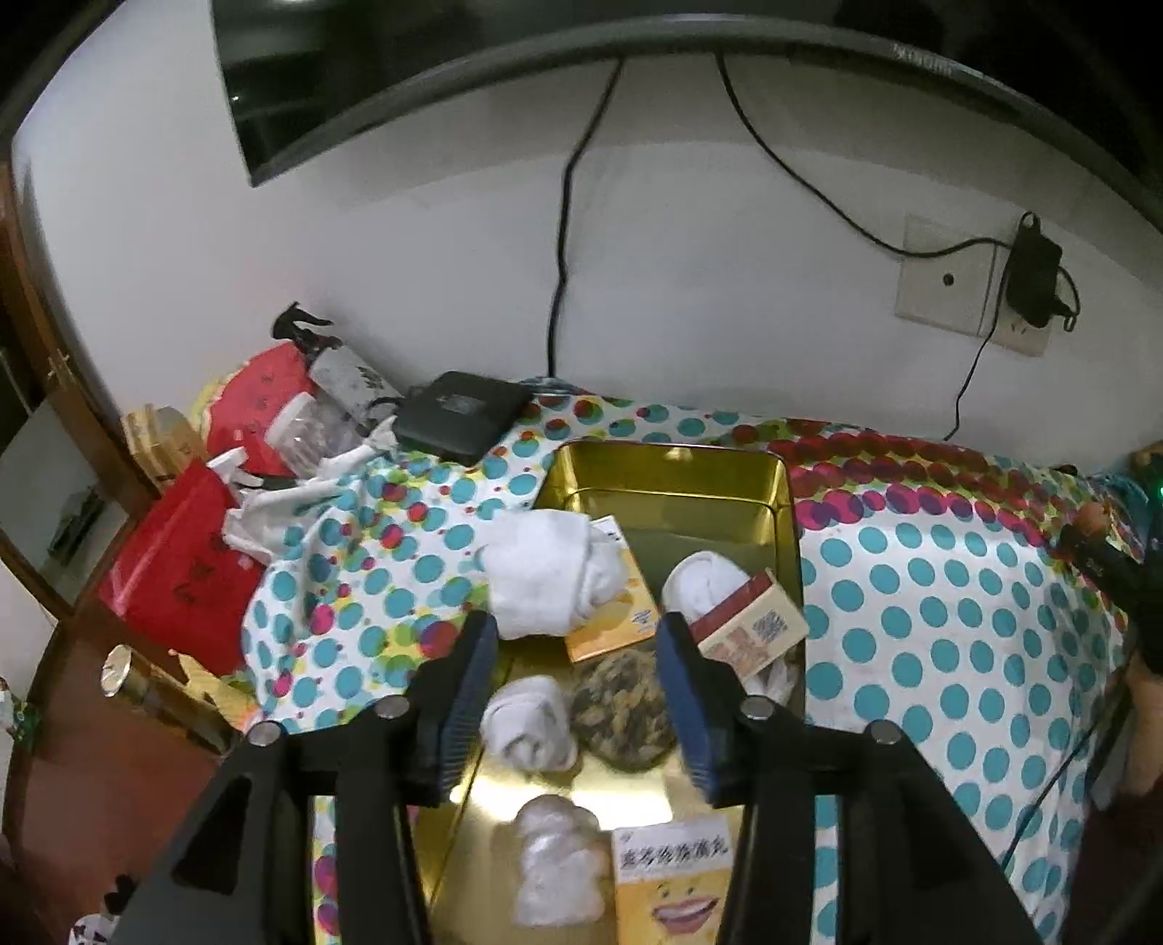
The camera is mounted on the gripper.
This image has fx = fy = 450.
- Which is it for the red-and-cream carton seen at (756, 625) to reach the spray bottle: farther from the camera, or closer to it?
- farther
- how far and which way, in camera directions (left/right, up/down, forward/back), is the orange-yellow packet seen at (617, 618) from the larger white sock roll seen at (545, 573)?
- right: 3.6 cm, down: 2.9 cm, forward: 2.7 cm
- Would a person carrying the red-and-cream carton seen at (756, 625) over to the polka-dot cloth seen at (944, 582) have to move it toward the right or the left side of the photo?
- right
- Can you tell me if the orange-yellow packet is right or left of the spray bottle in this shot?
- right
- In the image, to move the spray bottle to the larger white sock roll, is the direction down or up?
- down
- Is the spray bottle supposed to come closer to the camera or go farther from the camera to get to the polka-dot cloth seen at (944, 582)?
- closer
- Which is it in the photo: is the spray bottle up or down from the red-and-cream carton seen at (756, 625)?
- up
